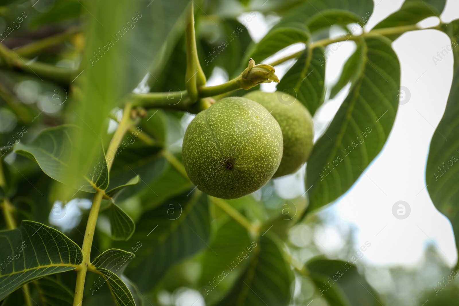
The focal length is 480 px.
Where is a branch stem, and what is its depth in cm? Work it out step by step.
Position in the image: (354, 38)
Opposite edges: (270, 63), (438, 26)
Size in the image = √((438 - 270)² + (63 - 26)²) = 172 px
Real size ≈ 9.0 cm
Distance = focal length × real size / size in the image = 480 × 9.0 / 172 = 25.1 cm
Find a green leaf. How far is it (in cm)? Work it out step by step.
Position in the image: (355, 126)
Opposite edges: (315, 208), (390, 42)
Size in the image = √((390 - 315)² + (208 - 42)²) = 182 px
Real size ≈ 9.3 cm
Distance = focal length × real size / size in the image = 480 × 9.3 / 182 = 24.5 cm
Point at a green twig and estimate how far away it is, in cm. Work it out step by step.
Position in the image: (119, 135)
Opposite edges: (108, 170), (131, 104)
Size in the image = √((131 - 108)² + (170 - 104)²) = 70 px
Real size ≈ 3.2 cm
Distance = focal length × real size / size in the image = 480 × 3.2 / 70 = 21.9 cm
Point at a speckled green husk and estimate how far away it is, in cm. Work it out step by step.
Position in the image: (232, 148)
Opposite edges: (194, 184), (269, 112)
Size in the image = √((269 - 194)² + (184 - 112)²) = 104 px
Real size ≈ 4.3 cm
Distance = focal length × real size / size in the image = 480 × 4.3 / 104 = 19.8 cm
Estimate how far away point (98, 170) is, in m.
0.196
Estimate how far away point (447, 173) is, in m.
0.220
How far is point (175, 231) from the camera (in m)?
0.280
